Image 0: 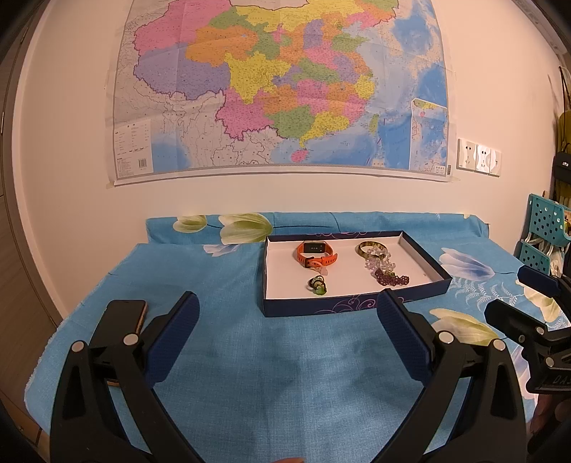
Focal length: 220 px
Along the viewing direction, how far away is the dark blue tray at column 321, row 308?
Looks like 27.0 cm.
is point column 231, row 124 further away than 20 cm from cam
yes
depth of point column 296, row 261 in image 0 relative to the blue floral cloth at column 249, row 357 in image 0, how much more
Depth difference is 18.1 cm.
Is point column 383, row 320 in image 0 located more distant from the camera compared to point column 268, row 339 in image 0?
no
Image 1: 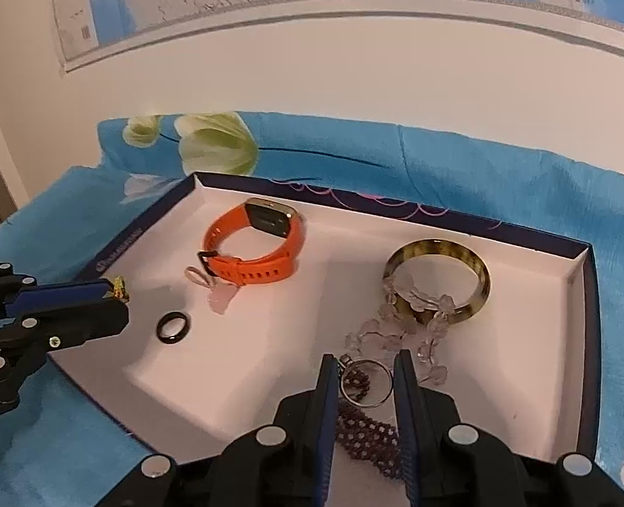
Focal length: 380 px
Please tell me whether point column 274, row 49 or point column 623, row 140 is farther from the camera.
The farther one is point column 274, row 49.
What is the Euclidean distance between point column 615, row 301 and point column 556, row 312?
It comes to 4.7 cm.
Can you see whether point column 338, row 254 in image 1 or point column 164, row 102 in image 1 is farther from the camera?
Point column 164, row 102 in image 1 is more distant.
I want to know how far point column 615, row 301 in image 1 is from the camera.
Estimated at 17.3 cm.
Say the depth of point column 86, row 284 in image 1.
I'd estimate 16.3 cm.
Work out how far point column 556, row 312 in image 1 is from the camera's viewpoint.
17.6 cm from the camera.
